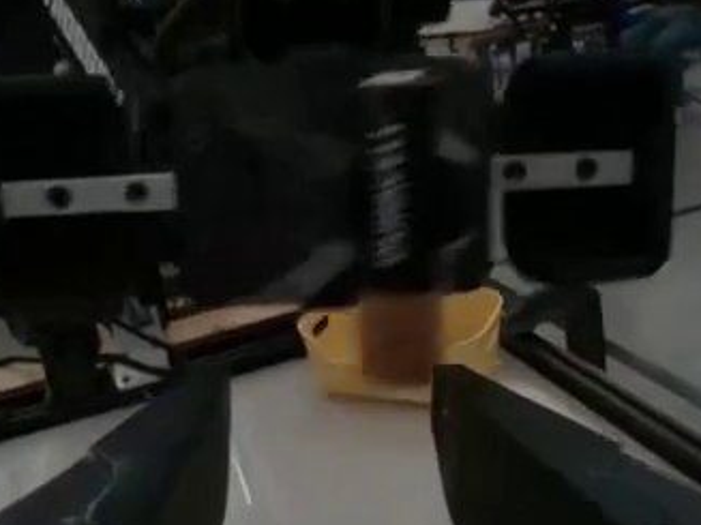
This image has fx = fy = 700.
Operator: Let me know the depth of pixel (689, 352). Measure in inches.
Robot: 88.5 inches
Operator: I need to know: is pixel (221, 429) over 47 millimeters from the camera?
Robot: yep
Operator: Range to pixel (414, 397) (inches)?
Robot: 21.8 inches
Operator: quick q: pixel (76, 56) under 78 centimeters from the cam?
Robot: yep
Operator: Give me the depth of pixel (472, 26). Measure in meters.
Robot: 4.980 meters
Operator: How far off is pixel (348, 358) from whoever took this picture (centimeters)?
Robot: 56.7 centimeters
